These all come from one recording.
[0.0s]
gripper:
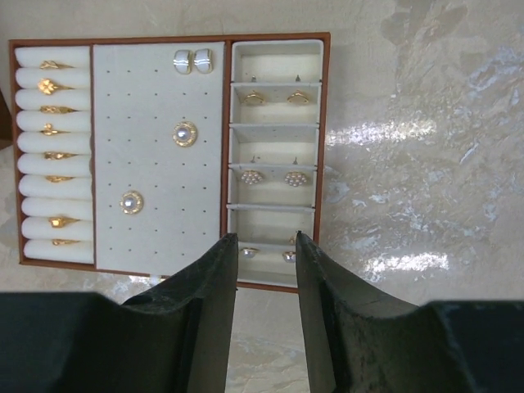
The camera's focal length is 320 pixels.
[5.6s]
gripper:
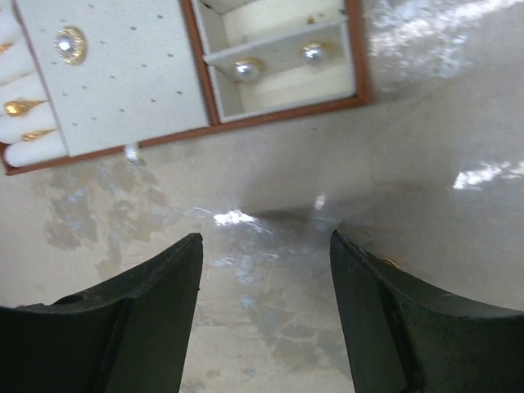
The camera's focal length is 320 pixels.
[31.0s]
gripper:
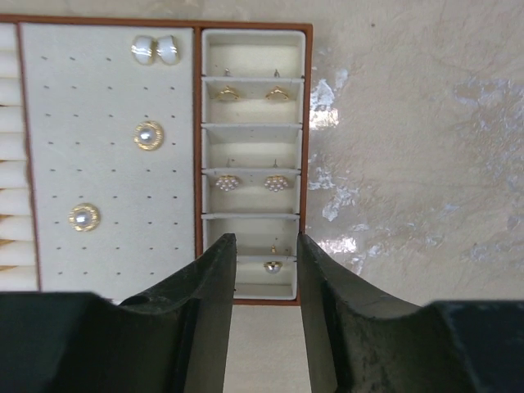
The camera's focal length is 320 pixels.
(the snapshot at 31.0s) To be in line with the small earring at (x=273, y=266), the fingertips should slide 0.4cm to the right.
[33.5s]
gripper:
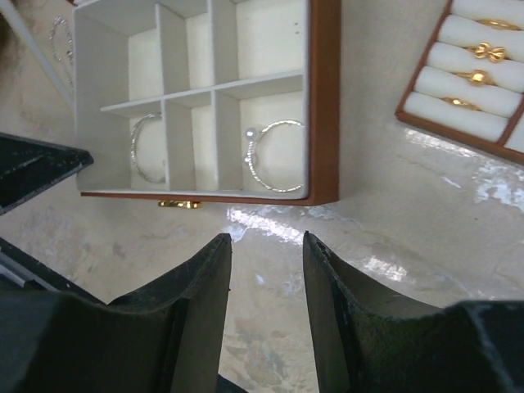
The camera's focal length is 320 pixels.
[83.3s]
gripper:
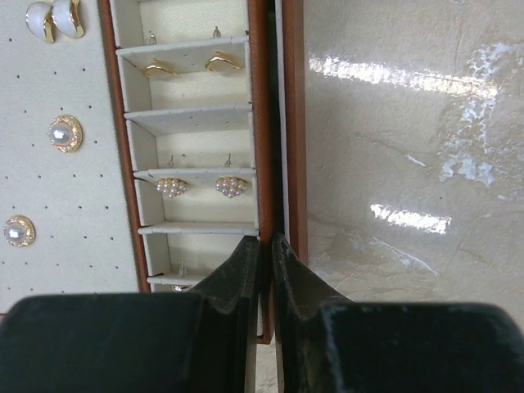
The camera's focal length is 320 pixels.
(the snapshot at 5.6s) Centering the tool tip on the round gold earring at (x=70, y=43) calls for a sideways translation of 8.8cm to the left.
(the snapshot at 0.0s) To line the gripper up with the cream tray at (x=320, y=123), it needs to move 3.2cm to the right.
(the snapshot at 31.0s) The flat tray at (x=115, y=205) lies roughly 8.9cm from the fingertips.
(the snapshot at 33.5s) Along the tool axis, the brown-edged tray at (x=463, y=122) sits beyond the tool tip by 7.6cm.
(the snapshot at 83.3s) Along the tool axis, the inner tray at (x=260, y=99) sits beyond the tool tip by 3.0cm.
